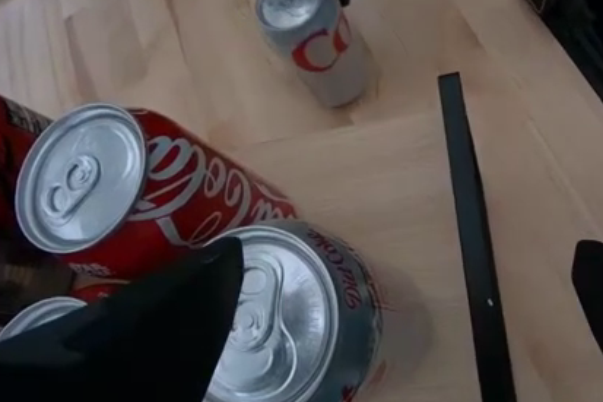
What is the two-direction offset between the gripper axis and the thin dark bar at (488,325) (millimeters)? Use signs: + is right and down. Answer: (39, 68)
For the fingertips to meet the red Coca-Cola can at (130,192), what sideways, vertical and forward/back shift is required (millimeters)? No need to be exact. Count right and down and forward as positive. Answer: (-87, 0, 45)
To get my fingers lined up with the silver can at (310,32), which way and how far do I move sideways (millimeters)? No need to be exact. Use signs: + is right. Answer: -50
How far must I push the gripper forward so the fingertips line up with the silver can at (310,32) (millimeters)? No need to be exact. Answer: 226
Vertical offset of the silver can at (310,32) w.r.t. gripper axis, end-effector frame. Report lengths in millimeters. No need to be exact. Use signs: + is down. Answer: -41
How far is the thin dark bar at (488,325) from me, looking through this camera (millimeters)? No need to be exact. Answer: 196
